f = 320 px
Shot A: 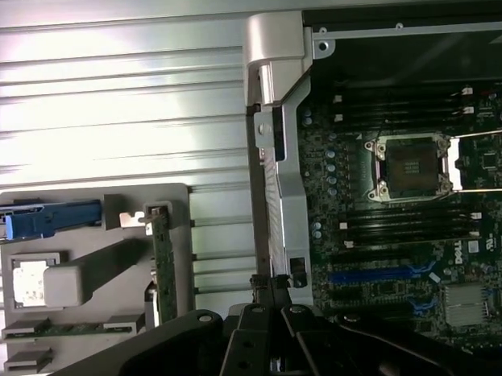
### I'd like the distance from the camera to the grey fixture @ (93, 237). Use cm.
From the viewpoint of this photo, the grey fixture @ (93, 237) is 36.3 cm away.

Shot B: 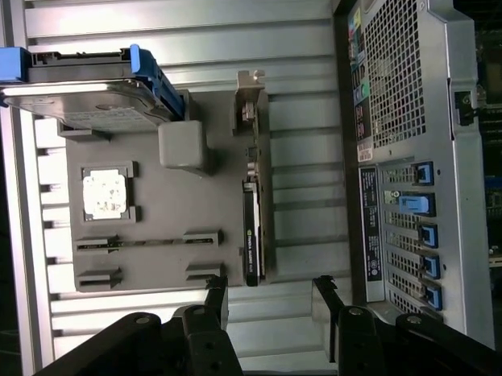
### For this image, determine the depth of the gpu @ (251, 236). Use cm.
From the lens, the gpu @ (251, 236) is about 26.6 cm away.

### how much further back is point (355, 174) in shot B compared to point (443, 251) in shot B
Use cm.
With point (443, 251) in shot B set to zero depth, point (355, 174) in shot B sits at 13.5 cm.

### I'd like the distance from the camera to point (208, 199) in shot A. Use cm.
Point (208, 199) in shot A lies at roughly 36.9 cm from the camera.

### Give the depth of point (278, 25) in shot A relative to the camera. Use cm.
The image puts point (278, 25) in shot A at a depth of 20.3 cm.

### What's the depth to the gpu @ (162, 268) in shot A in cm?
In camera coordinates, the gpu @ (162, 268) in shot A has a depth of 29.8 cm.

